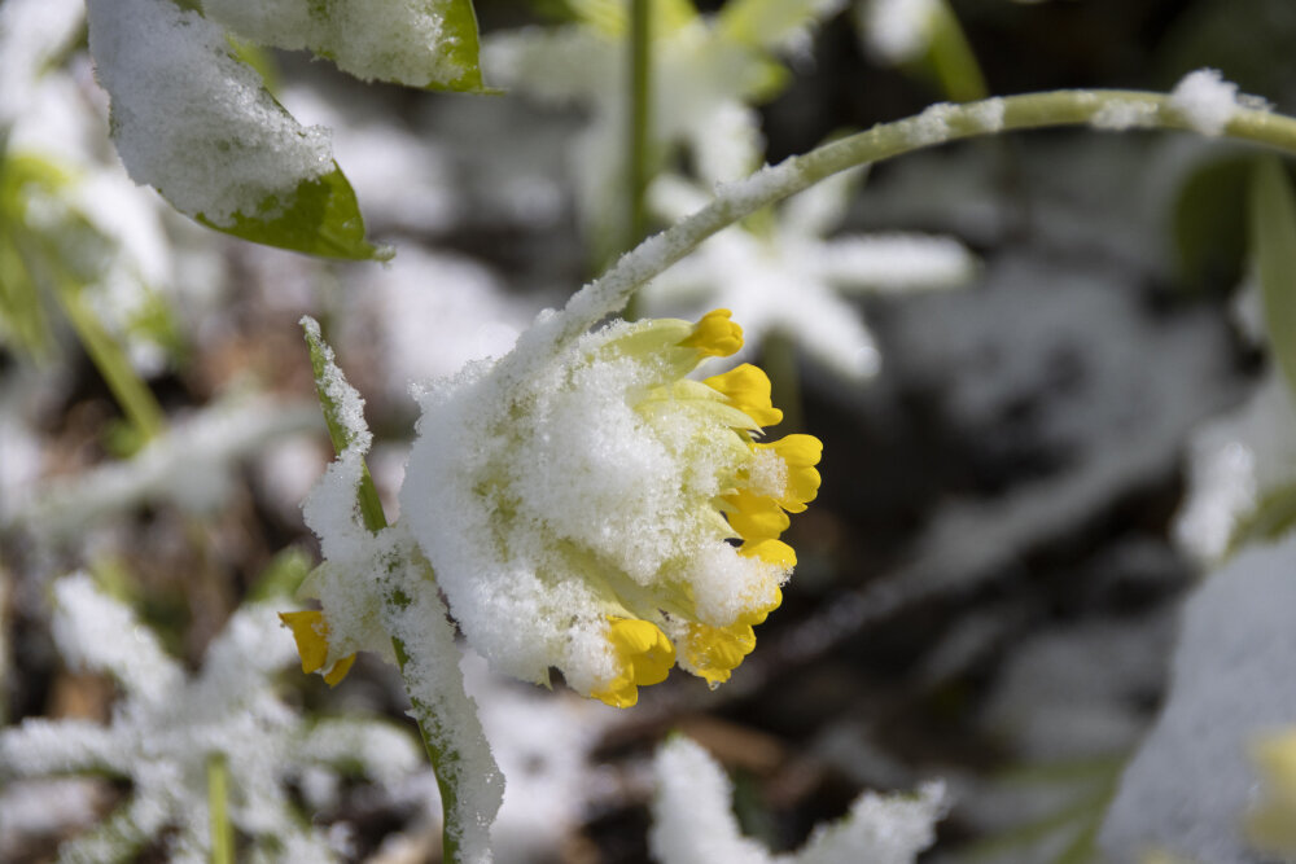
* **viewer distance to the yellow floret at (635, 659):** 141 mm
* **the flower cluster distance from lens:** 141 mm
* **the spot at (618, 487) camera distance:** 140 mm
